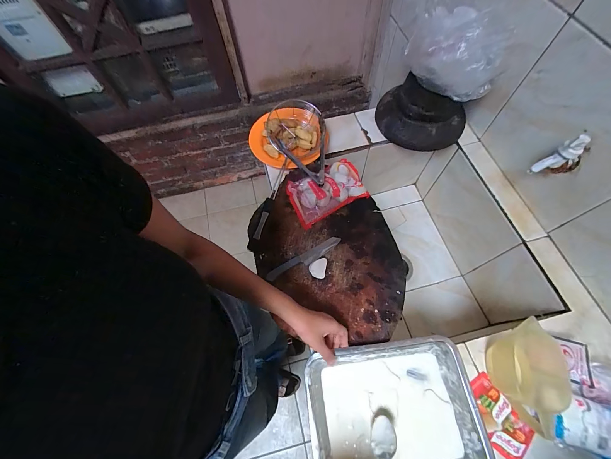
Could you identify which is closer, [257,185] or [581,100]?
[581,100]

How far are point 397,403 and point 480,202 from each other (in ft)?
1.76

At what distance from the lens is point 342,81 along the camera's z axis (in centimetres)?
124.5

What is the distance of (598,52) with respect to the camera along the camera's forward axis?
1.493 feet

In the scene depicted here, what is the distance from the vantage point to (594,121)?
1.564 feet

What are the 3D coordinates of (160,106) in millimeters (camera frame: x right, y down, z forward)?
(-623, -528, 1139)

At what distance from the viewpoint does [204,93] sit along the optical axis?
44.65 inches

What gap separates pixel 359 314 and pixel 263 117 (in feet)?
1.84

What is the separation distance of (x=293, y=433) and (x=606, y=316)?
42.69 inches

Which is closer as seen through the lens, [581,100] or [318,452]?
[318,452]

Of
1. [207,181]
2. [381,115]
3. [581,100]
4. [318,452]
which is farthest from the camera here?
[207,181]

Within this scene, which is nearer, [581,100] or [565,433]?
[565,433]

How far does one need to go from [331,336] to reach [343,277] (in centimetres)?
12.6

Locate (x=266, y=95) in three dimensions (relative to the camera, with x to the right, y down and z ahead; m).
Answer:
(-0.178, -0.608, 1.207)

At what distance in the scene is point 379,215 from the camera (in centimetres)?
62.5

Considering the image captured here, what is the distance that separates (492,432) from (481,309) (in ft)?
1.37

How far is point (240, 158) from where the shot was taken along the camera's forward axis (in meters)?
1.44

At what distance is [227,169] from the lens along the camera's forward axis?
148.9 centimetres

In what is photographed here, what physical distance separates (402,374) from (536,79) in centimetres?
67.5

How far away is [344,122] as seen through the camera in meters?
0.77

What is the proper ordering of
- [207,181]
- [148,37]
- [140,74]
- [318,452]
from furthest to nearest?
[207,181] > [140,74] > [148,37] > [318,452]

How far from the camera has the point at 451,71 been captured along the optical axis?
1.781ft

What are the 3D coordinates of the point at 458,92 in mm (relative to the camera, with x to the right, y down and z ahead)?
(339, -304, 589)
